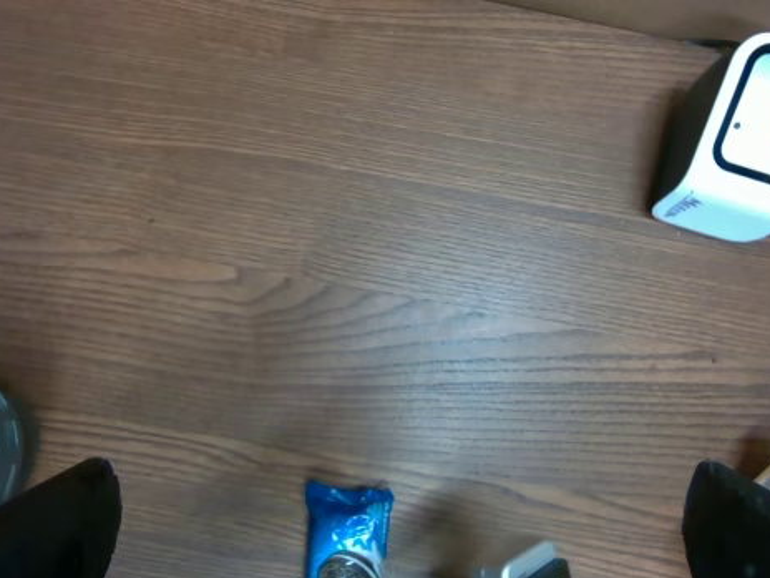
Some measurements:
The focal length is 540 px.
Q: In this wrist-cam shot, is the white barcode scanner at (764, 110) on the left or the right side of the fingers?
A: Right
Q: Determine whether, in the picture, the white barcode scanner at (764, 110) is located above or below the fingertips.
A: Above
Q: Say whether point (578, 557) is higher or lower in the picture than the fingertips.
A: Lower
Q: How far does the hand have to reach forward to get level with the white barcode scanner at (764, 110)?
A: About 0.31 m
